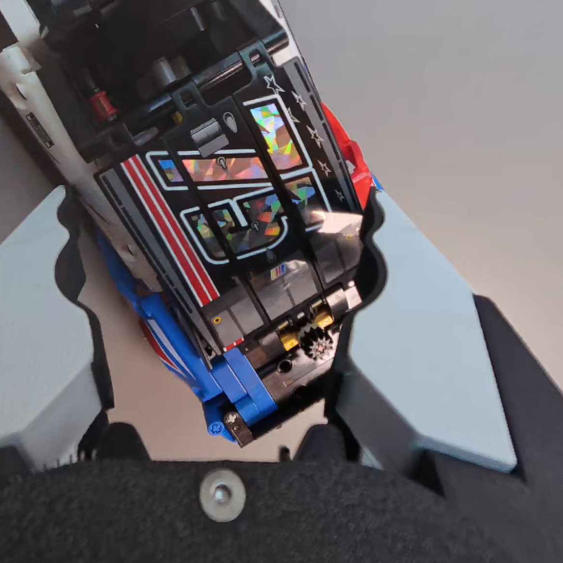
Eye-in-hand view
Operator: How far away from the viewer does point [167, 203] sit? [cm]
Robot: 11.5 cm
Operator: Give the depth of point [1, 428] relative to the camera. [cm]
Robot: 5.9 cm
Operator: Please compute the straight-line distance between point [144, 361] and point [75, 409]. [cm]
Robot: 15.1 cm
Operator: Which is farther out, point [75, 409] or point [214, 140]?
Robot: point [214, 140]
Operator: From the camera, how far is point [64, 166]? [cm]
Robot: 11.8 cm
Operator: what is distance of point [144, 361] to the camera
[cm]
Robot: 21.1 cm
